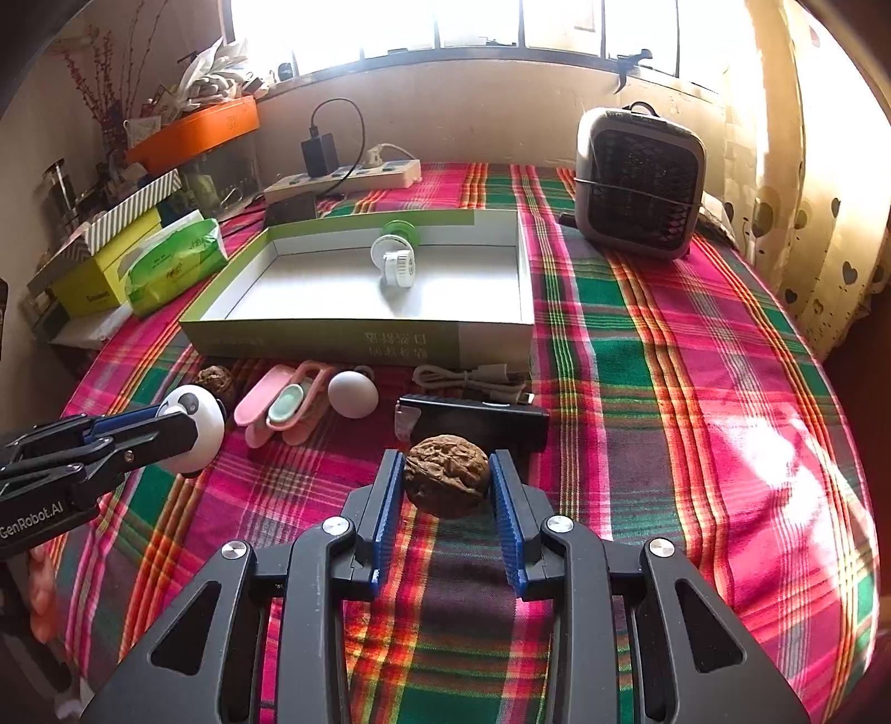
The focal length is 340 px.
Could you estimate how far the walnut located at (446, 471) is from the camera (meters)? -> Approximately 0.107 meters.
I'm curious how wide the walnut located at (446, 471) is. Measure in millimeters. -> Just about 28 millimeters.
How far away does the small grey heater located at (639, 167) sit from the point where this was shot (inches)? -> Looks like 8.3 inches.
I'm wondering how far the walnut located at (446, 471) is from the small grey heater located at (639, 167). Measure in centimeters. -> About 27.7 centimeters, straight-line.
